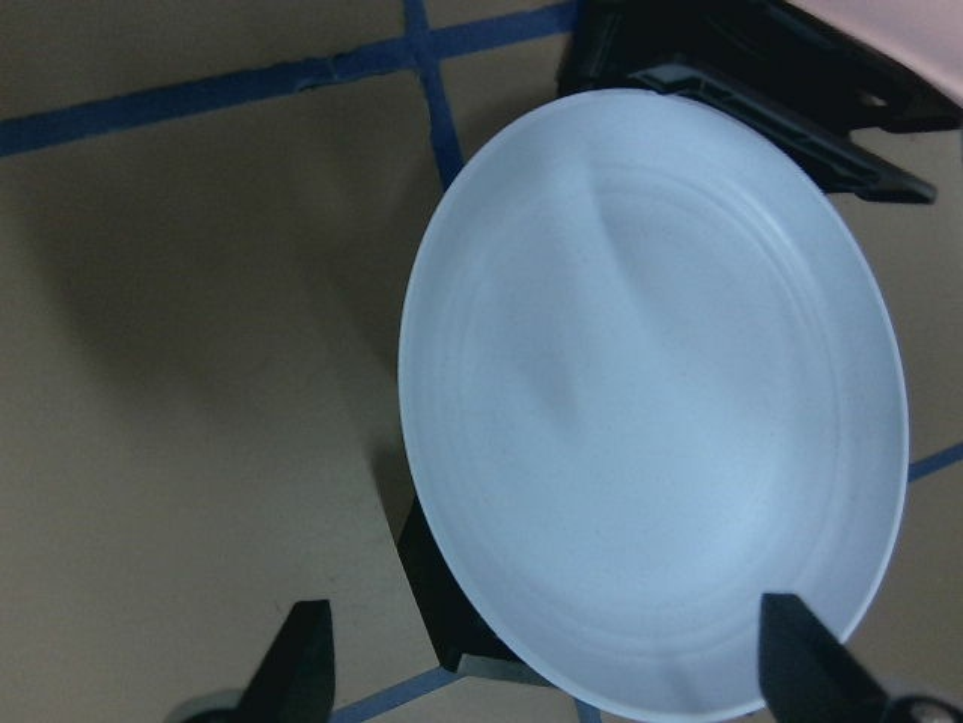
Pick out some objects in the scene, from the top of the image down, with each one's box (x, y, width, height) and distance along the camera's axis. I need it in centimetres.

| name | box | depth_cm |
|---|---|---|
| black plastic stand | [558, 0, 405, 203] | 24.7 |
| white oval plate | [399, 90, 508, 631] | 25.9 |
| black plastic stand | [399, 499, 146, 185] | 20.2 |

